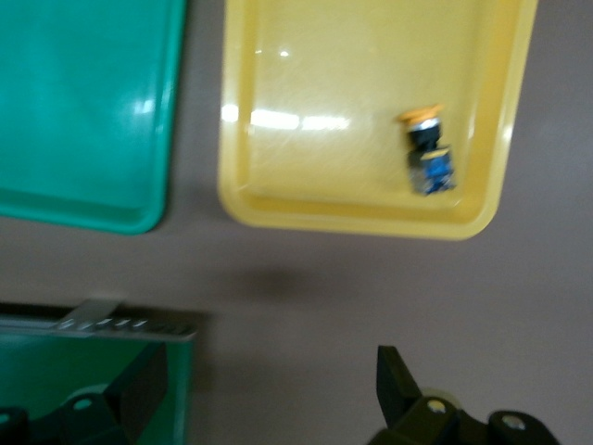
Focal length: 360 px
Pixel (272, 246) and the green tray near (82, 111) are 0.215 m apart.
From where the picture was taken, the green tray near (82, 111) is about 0.324 m away.
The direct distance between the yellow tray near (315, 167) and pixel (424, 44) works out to 0.153 m.
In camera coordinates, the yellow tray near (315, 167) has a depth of 0.349 m.
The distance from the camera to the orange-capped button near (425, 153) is 0.323 m.
